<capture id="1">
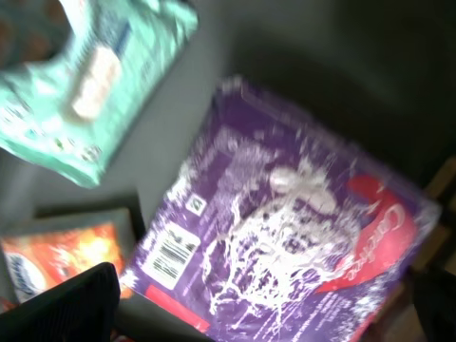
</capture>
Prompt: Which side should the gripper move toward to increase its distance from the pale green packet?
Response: right

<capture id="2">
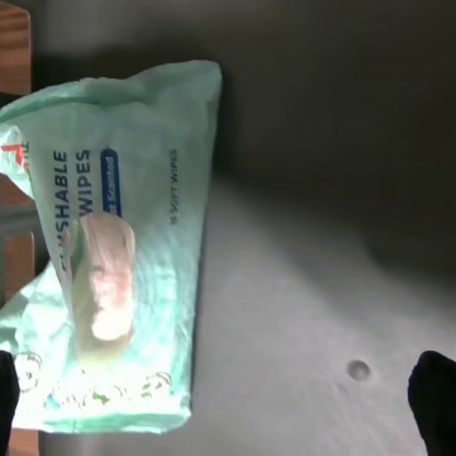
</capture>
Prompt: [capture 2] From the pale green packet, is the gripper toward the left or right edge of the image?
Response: right

